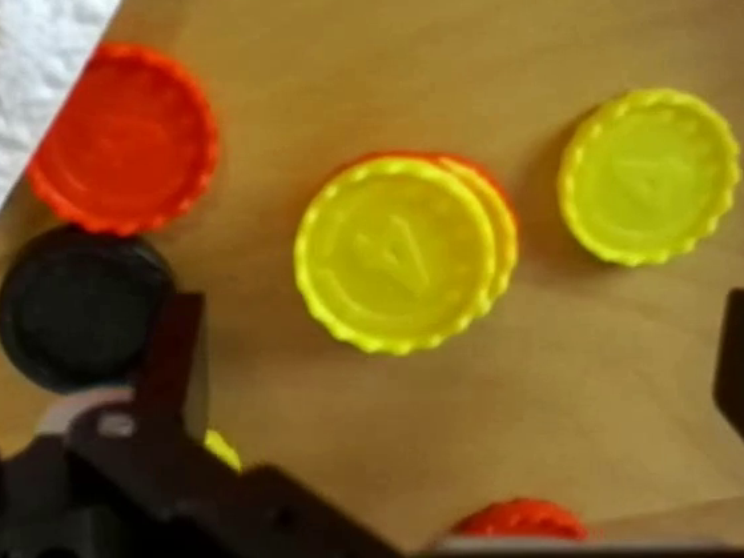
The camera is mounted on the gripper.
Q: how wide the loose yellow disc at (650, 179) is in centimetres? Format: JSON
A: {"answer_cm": 3.3}
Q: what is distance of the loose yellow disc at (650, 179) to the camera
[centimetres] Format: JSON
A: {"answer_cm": 17.1}
